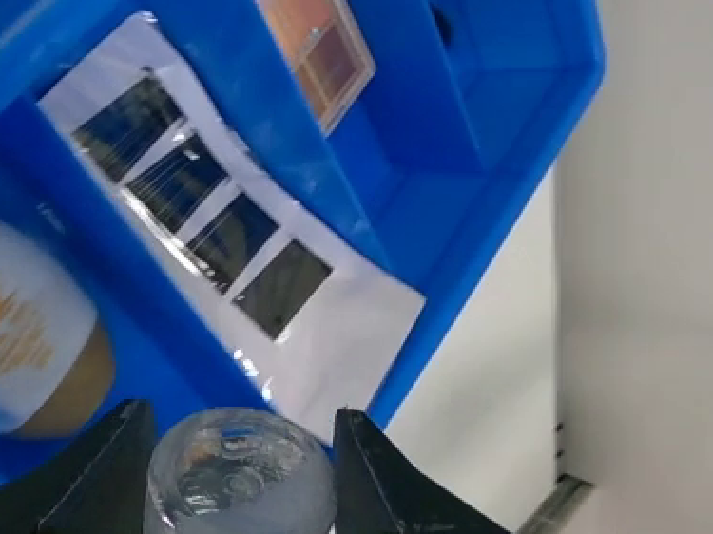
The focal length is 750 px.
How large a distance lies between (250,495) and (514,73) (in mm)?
341

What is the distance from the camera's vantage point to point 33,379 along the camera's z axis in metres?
0.232

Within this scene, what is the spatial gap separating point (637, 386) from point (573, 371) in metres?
0.058

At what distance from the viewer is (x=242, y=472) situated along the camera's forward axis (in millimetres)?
133

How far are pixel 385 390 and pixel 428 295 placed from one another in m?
0.050

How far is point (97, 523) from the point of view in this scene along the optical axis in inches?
3.15

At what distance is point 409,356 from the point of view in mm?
310

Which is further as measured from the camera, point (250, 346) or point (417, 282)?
point (417, 282)

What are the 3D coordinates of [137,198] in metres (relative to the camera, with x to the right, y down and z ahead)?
(-0.079, -0.025, 0.265)

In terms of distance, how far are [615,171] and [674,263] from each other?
0.278 ft

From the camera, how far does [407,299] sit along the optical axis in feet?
1.054

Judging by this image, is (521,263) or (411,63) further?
(521,263)

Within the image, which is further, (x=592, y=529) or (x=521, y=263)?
(x=592, y=529)

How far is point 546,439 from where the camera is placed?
64.5 cm

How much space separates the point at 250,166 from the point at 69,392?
0.117 m

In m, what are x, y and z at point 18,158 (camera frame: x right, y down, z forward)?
(-0.107, -0.035, 0.229)

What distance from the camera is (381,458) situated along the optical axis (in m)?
0.109

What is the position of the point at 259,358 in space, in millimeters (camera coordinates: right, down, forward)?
(-38, 35, 285)

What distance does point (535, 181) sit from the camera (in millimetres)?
366

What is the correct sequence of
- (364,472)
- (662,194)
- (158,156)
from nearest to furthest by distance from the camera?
(364,472) → (158,156) → (662,194)

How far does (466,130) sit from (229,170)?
12.1cm

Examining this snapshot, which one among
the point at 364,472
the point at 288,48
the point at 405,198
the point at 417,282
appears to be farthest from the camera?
the point at 405,198

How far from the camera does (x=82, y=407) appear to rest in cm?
25.3
